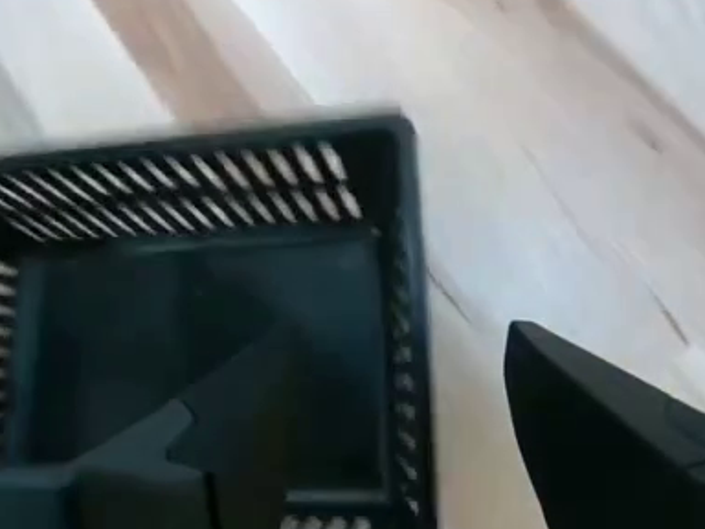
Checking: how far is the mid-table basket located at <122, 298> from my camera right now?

around 8.1 inches

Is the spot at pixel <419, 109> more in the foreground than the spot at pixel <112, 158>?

no

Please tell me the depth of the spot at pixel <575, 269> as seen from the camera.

around 7.2 inches

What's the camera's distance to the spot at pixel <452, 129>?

around 7.8 inches

